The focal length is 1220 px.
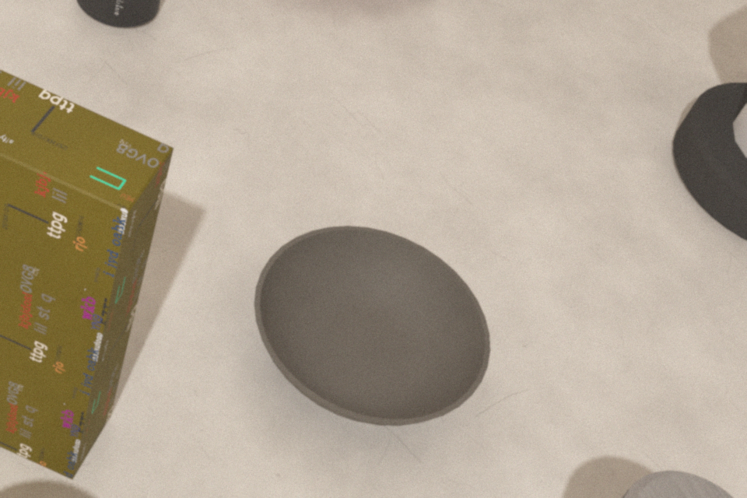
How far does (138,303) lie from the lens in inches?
25.02

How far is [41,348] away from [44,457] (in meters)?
0.080

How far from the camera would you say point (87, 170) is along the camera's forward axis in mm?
433

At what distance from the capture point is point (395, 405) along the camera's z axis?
631 mm

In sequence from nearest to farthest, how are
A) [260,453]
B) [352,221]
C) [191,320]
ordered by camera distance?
1. [260,453]
2. [191,320]
3. [352,221]

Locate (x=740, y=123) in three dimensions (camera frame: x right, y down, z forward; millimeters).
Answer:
(246, -84, 819)

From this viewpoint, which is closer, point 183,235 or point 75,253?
point 75,253

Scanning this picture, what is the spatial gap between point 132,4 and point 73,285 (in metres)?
0.336

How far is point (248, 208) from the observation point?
70.1cm

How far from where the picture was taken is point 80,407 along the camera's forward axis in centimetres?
51.7

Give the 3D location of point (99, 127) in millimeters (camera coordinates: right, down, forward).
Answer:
(-101, -45, 448)

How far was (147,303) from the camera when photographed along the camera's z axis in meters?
0.637

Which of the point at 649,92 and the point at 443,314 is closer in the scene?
the point at 443,314

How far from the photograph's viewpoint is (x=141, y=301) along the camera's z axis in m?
0.636

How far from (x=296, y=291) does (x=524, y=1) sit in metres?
0.370

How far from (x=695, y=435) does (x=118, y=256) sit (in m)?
0.380

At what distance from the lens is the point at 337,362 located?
2.107ft
